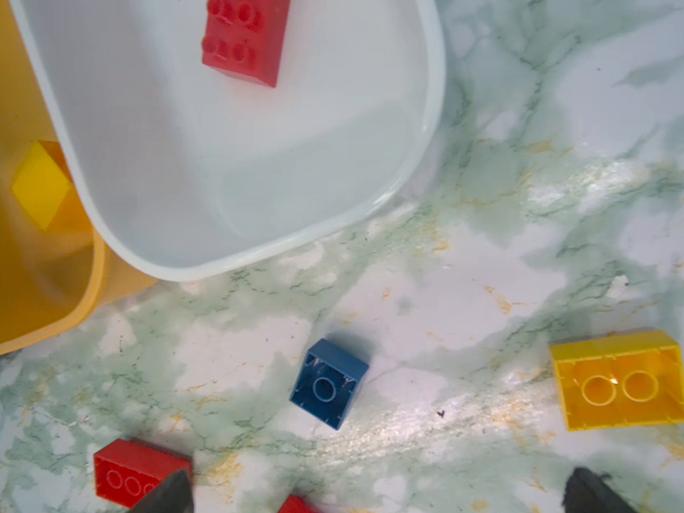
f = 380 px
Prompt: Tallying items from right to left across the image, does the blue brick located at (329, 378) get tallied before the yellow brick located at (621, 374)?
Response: No.

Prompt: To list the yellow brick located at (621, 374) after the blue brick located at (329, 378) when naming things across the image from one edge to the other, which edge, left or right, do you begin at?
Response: Left.

